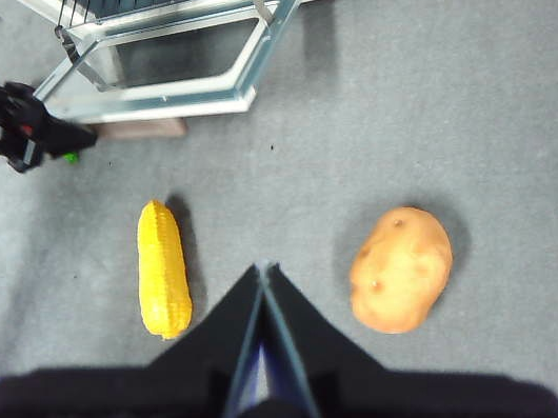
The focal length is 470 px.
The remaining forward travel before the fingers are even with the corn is 24.6 cm.
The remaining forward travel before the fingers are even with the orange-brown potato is 16.8 cm.
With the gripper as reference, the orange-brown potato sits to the right.
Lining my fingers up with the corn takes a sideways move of 9.0 cm to the left.
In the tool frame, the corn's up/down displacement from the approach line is 18.6 cm down.
